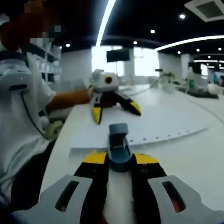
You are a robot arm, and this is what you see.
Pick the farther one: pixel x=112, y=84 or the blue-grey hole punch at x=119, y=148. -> Farther: pixel x=112, y=84
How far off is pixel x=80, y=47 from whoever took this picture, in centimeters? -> I'd say 393.9 cm.
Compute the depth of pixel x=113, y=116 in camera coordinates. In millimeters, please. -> About 280 mm from the camera.
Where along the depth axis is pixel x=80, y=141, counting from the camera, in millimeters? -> 173 mm or so.
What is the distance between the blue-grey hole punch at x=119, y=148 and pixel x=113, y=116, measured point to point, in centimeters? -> About 16.2 cm apart.
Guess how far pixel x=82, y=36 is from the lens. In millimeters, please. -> Maybe 3113 mm.
